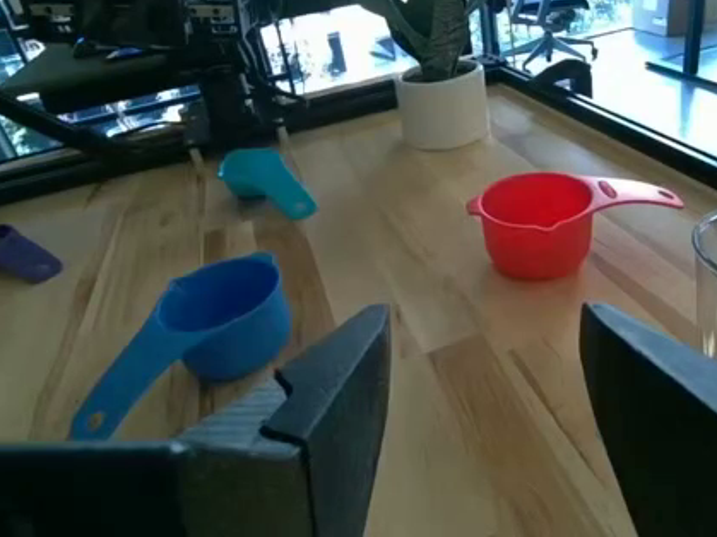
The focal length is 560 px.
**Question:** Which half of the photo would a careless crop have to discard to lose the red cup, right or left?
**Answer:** right

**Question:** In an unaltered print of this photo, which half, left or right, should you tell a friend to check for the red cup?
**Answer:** right

